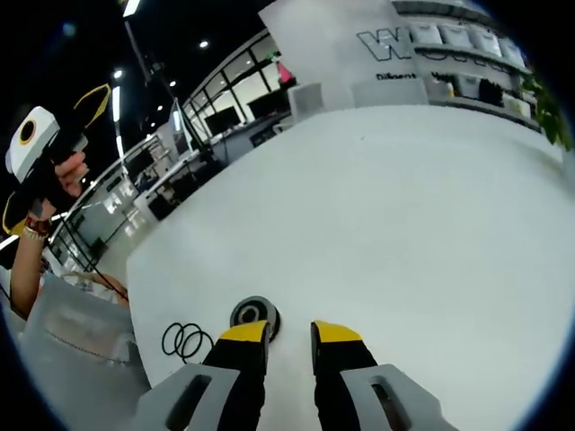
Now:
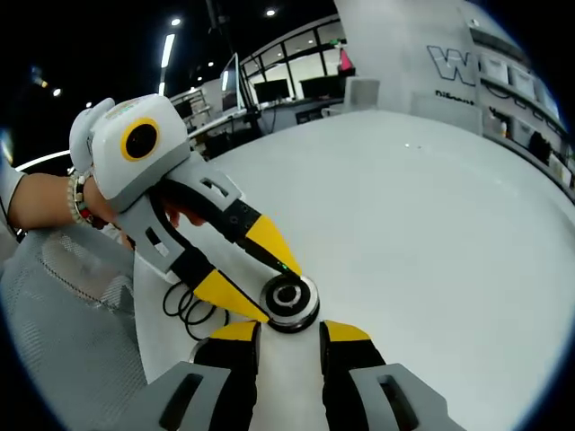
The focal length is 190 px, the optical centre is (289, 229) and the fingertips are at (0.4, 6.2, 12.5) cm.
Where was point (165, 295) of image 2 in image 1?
[163, 337]
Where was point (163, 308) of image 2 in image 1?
[162, 349]
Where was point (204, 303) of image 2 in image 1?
[193, 336]
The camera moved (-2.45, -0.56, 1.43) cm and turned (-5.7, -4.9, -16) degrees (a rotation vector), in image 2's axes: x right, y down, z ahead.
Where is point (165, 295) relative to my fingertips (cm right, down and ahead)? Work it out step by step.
In image 1: (163, 337)
Lens distortion: too large to triangulate
Estimated depth ≈ 16.1 cm
Right of the camera ≈ -13.2 cm
Down from the camera ≈ 7.1 cm
From the fingertips = (right, down, depth) − fingertips = (-13.2, 7.1, 16.1) − (0.4, 6.2, 12.5) = (-13.6, 0.9, 3.6) cm
Between the fingers? no
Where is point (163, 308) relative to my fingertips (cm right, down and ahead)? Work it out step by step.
In image 1: (162, 349)
Lens distortion: too large to triangulate
Estimated depth ≈ 14.8 cm
Right of the camera ≈ -12.8 cm
Down from the camera ≈ 8.0 cm
From the fingertips = (right, down, depth) − fingertips = (-12.8, 8.0, 14.8) − (0.4, 6.2, 12.5) = (-13.2, 1.8, 2.3) cm
Between the fingers? no
